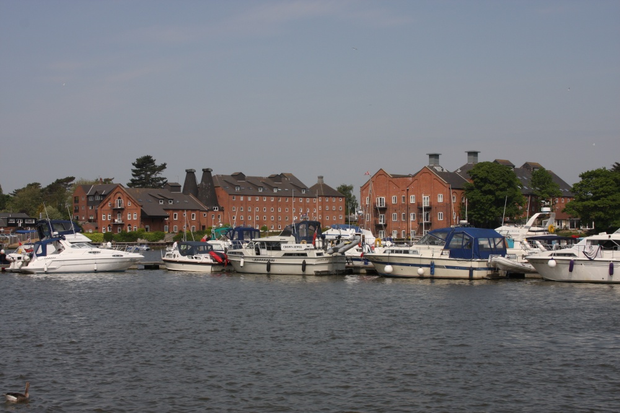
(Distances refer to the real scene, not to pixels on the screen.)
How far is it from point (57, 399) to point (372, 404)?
8863mm

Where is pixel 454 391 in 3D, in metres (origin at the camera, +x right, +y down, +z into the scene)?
(4.21, 5.41, 20.64)

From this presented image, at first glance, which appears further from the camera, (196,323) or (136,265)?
(136,265)

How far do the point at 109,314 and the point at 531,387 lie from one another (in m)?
21.9

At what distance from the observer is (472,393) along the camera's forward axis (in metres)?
20.5

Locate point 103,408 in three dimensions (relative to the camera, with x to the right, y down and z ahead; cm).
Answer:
(-558, 549, 1914)

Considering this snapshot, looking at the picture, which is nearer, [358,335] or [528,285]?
[358,335]

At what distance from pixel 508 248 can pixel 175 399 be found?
4451cm

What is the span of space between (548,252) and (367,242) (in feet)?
86.0

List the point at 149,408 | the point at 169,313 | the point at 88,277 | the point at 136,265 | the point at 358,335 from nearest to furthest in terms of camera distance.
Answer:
the point at 149,408, the point at 358,335, the point at 169,313, the point at 88,277, the point at 136,265

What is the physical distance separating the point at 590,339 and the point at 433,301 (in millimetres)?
11854

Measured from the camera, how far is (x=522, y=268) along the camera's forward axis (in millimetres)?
51094

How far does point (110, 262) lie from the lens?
193 ft

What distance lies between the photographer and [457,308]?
36188 mm

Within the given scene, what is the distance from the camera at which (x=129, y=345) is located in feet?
88.9

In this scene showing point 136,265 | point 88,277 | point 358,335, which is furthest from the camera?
point 136,265

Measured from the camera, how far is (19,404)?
63.9 ft

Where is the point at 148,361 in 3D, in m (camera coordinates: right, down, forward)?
(-5.58, 5.37, 24.41)

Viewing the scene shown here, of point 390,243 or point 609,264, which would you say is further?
point 390,243

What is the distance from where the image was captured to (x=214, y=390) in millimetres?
20922

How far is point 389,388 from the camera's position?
21016 mm

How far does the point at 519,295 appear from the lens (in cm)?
4162

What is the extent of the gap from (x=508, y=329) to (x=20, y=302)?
26.8 meters
